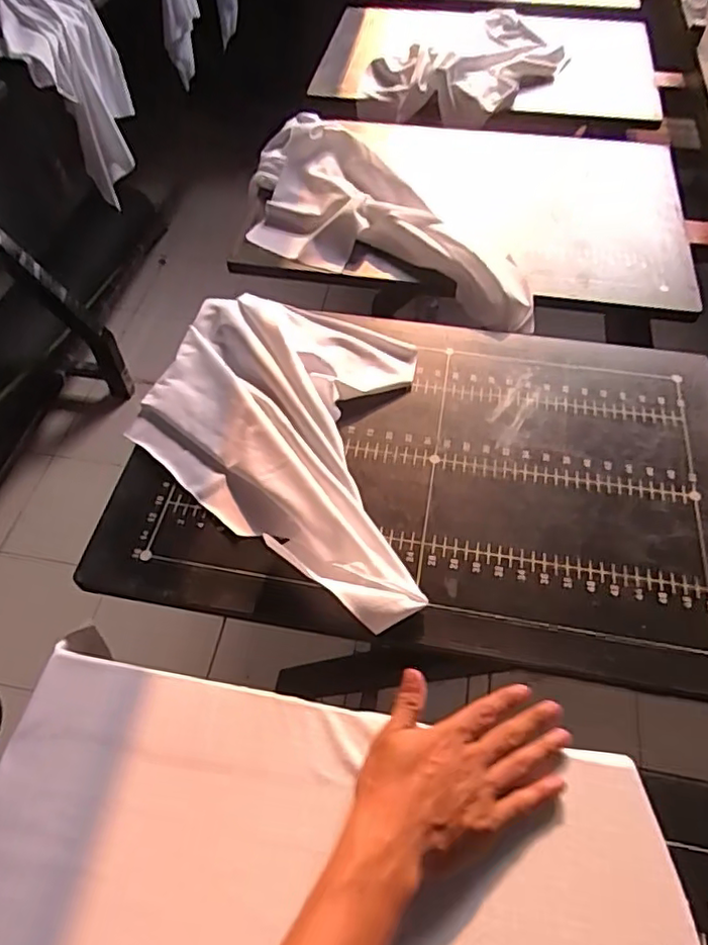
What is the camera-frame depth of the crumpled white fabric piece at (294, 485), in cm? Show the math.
Opposite edges: (142, 399), (427, 603)
Actual span across the view ≈ 36.3 cm
Apparent span = √((427 - 142)² + (603 - 399)²) = 350 px
Focal length ≈ 620 px
Depth = focal length × actual span / apparent span = 620 × 36.3 / 350 = 64.3 cm
